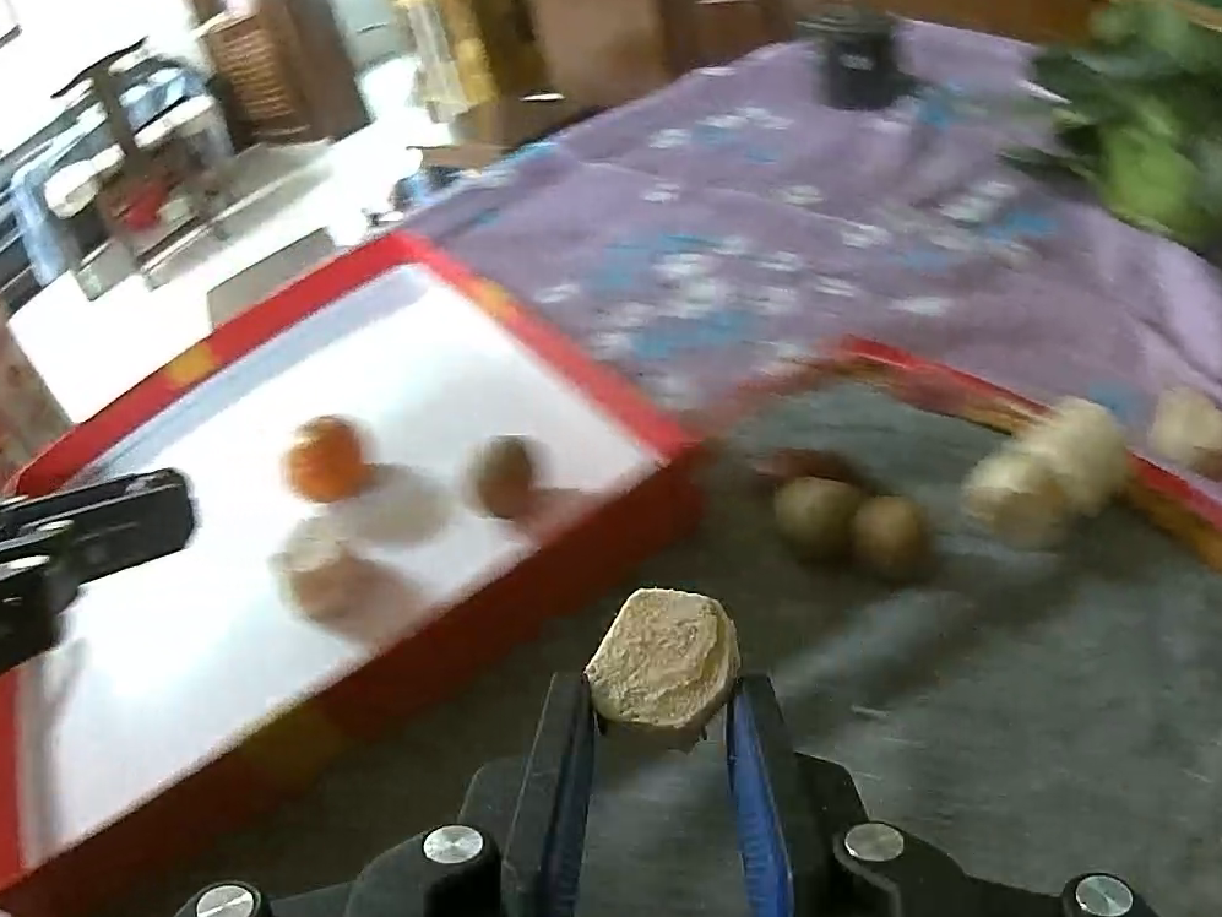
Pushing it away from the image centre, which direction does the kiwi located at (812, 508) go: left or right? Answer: Right.
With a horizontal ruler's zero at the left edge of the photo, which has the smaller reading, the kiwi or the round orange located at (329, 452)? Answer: The round orange.
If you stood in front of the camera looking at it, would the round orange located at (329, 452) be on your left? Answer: No.
